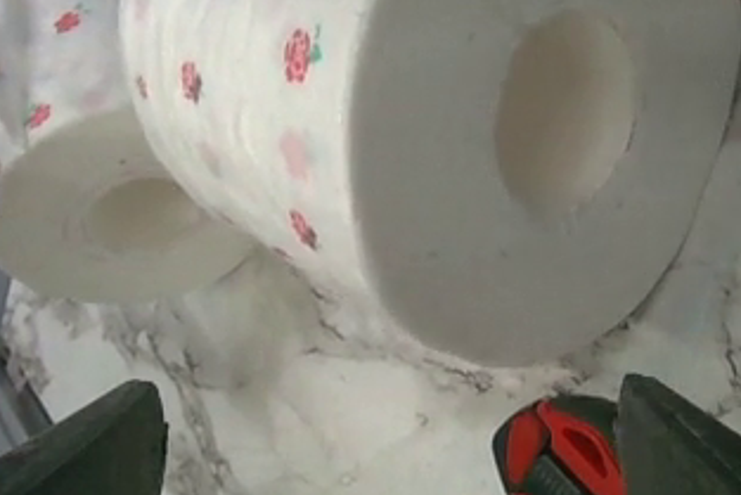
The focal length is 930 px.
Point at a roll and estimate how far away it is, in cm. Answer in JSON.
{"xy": [432, 50], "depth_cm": 16.0}
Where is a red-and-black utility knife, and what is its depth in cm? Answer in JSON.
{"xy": [552, 451], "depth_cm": 22.4}
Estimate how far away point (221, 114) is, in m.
0.196
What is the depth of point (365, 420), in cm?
31.1
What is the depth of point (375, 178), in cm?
16.2
